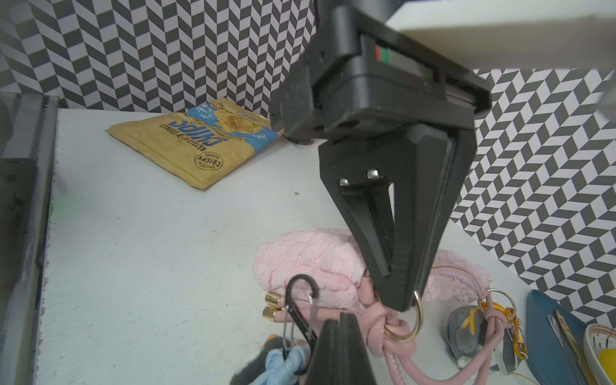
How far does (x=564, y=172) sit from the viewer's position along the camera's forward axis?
39.8 centimetres

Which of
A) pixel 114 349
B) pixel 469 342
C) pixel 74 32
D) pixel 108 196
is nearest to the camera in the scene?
pixel 114 349

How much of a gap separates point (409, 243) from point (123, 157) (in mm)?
469

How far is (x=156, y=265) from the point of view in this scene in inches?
10.11

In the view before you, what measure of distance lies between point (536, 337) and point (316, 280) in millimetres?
472

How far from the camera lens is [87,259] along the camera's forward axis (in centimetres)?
24.0

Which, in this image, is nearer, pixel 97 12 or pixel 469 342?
pixel 469 342

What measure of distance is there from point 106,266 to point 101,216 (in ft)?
0.251

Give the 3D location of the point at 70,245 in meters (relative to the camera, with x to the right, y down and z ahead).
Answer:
(-0.281, 0.050, 0.245)

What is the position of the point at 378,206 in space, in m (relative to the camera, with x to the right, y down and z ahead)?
(0.033, 0.004, 0.115)

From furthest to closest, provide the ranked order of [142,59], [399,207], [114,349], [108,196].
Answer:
[142,59] > [108,196] > [114,349] > [399,207]

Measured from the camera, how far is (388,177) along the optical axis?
0.086 meters

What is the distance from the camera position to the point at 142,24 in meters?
0.409

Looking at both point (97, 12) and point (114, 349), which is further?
point (97, 12)

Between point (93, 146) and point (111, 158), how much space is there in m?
0.046

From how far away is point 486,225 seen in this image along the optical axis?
1.639 ft

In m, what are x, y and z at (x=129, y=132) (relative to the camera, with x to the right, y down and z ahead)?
(-0.349, -0.114, 0.401)

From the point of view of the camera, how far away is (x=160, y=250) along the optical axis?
0.272 metres

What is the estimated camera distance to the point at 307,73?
0.228ft

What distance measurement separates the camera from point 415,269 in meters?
0.093

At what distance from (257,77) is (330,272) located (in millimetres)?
597

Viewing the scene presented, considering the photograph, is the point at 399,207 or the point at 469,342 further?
the point at 469,342

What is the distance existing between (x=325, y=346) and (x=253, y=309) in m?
0.213
